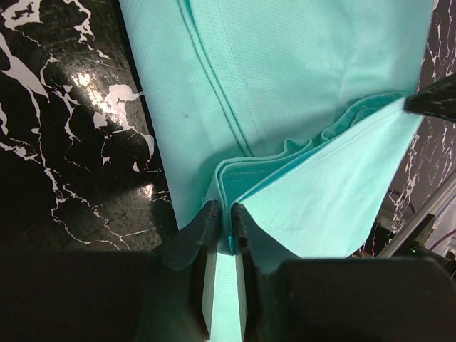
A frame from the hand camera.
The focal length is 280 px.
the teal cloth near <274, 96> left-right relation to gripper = right
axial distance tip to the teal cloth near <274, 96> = 73 mm
